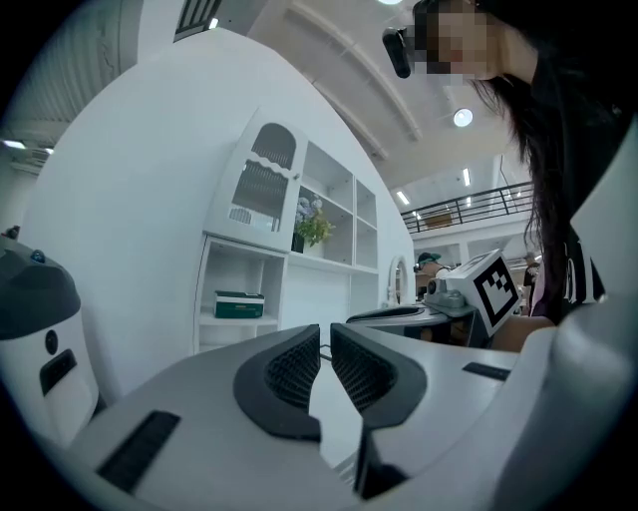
Q: Any shelf in view?
A: Yes
Q: Estimate how far from the lens pixel <354, 163> is. I need it in mm.
A: 1454 millimeters
Q: How far away from the viewer does pixel <426, 311> sit in mm?
A: 144 millimeters
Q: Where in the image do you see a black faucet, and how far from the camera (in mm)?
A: No black faucet visible
